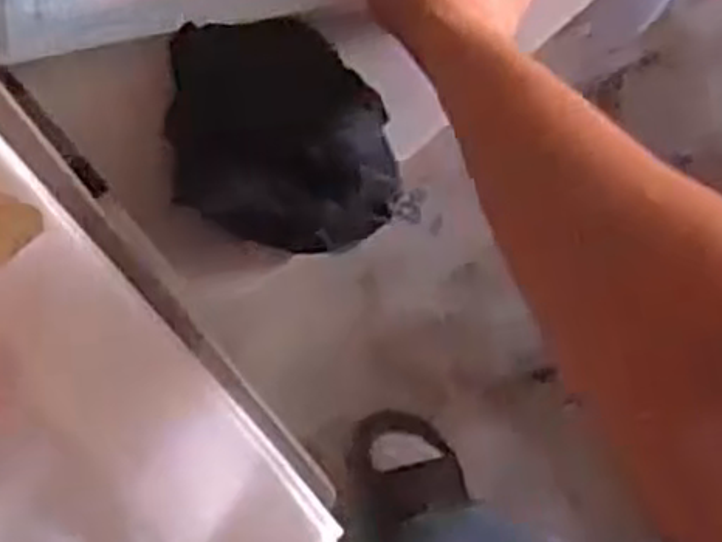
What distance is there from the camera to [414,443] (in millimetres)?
1263

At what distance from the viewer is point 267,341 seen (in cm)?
135.4

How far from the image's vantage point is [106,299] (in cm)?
50.8

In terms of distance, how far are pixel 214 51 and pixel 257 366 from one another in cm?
80.6

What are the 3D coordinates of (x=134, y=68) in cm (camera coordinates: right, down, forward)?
(-13.0, -11.6, 60.9)

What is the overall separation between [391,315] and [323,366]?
0.351 ft

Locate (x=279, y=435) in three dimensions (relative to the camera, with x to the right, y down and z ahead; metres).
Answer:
(-0.038, 0.075, 0.497)

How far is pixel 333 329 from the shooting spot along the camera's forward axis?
1.350m

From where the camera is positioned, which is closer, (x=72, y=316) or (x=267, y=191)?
(x=72, y=316)

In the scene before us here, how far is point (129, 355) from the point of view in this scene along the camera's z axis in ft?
1.686

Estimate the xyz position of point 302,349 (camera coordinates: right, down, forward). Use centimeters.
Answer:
(-7.4, 9.7, 135.4)

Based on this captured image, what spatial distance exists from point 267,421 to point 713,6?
1.062m

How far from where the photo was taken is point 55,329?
49.6cm

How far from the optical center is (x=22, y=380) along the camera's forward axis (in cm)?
48.8

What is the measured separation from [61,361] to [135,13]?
22.1 cm

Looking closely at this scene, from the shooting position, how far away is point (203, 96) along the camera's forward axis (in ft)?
1.915

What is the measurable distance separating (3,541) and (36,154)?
0.579 ft

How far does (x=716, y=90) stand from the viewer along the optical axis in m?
1.394

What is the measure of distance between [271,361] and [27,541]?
34.44 inches
